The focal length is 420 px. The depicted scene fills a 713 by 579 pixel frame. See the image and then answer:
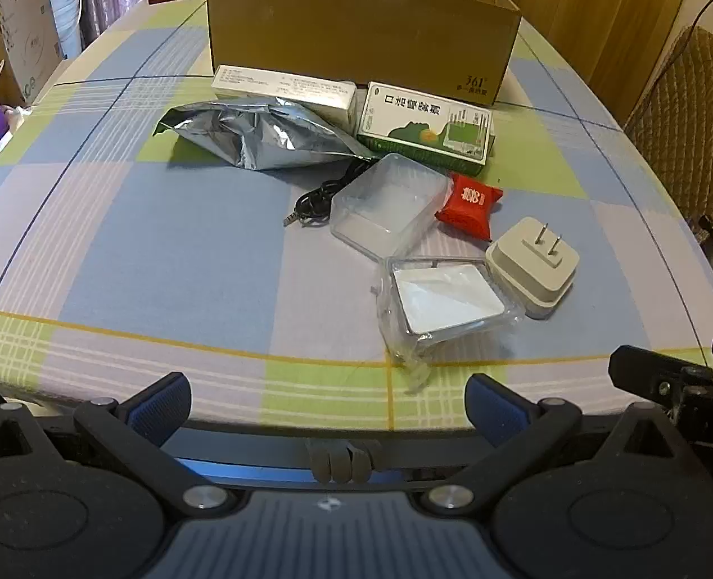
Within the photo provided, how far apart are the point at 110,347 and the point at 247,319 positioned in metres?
0.089

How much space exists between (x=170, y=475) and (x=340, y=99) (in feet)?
0.979

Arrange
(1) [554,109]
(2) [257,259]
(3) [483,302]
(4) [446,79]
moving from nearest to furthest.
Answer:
1. (3) [483,302]
2. (2) [257,259]
3. (4) [446,79]
4. (1) [554,109]

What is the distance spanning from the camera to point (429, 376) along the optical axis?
0.804 ft

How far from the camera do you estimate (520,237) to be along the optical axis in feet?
0.926

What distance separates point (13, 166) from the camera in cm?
30.6

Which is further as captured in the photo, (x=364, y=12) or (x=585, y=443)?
(x=364, y=12)

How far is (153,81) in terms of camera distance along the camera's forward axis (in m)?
0.410

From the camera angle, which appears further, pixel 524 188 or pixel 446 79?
pixel 446 79

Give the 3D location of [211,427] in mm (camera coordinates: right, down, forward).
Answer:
(-79, 77, 213)

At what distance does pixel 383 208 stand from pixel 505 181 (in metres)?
0.143

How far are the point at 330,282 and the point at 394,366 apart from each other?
0.233 feet

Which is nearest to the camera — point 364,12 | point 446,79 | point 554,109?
point 364,12

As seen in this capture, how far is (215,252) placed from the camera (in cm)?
27.7

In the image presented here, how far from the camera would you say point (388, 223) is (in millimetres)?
305

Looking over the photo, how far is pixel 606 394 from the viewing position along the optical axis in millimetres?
250

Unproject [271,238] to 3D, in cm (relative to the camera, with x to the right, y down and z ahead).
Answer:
(-6.0, -3.6, 29.1)

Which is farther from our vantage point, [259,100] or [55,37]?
[55,37]

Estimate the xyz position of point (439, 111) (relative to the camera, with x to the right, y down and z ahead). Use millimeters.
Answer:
(74, -155, 340)

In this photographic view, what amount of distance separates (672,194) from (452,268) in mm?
868

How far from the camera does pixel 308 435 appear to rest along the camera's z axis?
22.0 centimetres

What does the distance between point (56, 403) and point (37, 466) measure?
0.198 meters

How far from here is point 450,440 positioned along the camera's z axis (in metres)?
0.230
